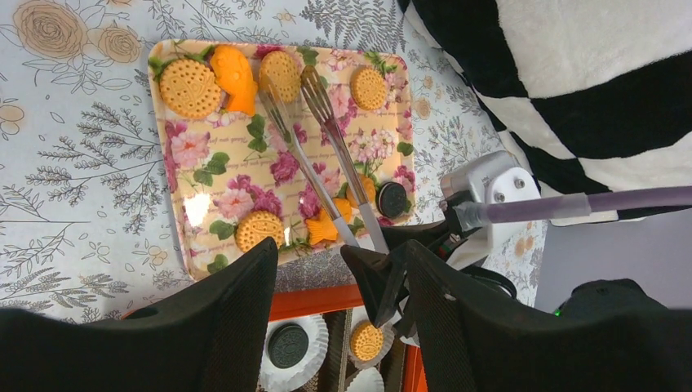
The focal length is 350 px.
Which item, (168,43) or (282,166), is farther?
(282,166)

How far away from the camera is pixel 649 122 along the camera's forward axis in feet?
1.363

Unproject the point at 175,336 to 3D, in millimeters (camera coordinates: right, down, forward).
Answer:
(-30, 24, 61)

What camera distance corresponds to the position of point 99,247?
0.277 meters

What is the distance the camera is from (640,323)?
0.119 ft

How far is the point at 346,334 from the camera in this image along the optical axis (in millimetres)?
386

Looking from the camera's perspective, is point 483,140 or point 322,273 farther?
point 483,140

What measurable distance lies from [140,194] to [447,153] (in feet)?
1.349

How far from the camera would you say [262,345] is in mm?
125

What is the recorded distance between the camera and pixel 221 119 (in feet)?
1.055

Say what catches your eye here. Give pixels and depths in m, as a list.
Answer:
- tan cookie (281, 73): 0.341 m

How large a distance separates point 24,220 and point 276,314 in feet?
0.664

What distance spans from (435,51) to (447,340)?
1.593ft

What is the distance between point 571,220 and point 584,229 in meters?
0.105

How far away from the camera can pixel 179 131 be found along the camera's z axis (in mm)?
301

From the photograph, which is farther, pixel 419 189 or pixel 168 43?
pixel 419 189

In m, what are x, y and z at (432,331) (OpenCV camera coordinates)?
(0.026, 0.040, 0.106)

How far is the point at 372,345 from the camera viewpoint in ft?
1.472
